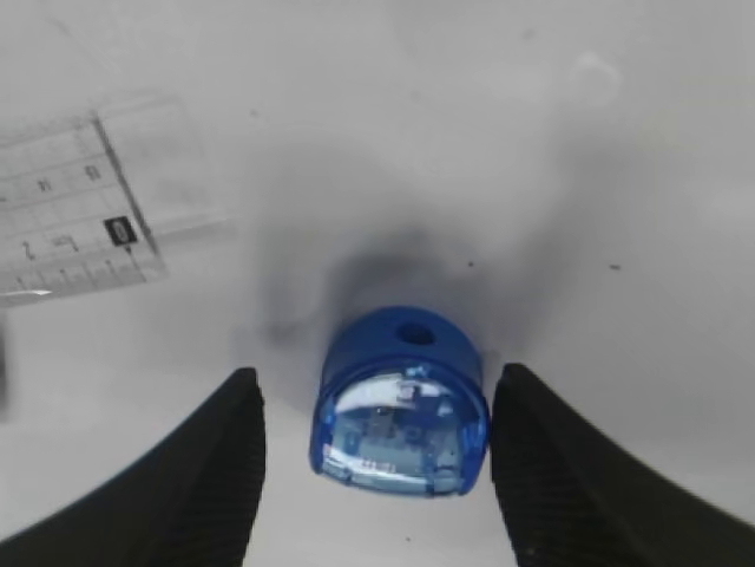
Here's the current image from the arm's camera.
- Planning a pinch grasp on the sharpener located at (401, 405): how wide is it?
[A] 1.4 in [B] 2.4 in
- A
